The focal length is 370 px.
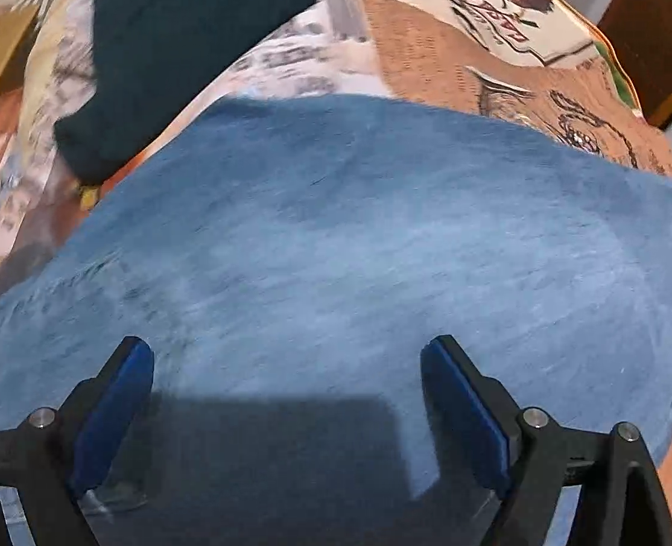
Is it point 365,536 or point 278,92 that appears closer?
point 365,536

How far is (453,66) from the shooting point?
0.277m

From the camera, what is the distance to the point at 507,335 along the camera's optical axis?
13.0 centimetres

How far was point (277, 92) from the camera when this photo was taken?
20.6cm

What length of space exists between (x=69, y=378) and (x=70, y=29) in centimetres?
44.4

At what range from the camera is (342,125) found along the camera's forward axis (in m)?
0.172

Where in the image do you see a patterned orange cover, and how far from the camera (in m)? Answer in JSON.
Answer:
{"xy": [462, 50], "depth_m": 0.297}

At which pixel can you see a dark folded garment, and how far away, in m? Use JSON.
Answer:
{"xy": [179, 44], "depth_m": 0.253}

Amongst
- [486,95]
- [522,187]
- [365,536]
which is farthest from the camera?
[486,95]

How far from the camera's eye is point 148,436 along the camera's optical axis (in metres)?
0.101

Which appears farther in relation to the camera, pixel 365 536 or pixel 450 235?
pixel 450 235

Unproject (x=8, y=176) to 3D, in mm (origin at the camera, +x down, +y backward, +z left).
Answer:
(-96, -269, 346)

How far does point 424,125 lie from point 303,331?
132mm

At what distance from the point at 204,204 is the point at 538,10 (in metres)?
0.605

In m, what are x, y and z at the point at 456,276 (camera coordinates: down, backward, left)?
(0.002, -0.143, -0.049)

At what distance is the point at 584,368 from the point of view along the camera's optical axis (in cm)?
12.6

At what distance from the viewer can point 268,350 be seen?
0.116 m

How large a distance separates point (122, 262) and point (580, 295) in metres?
0.208

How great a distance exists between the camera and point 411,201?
16.1 cm
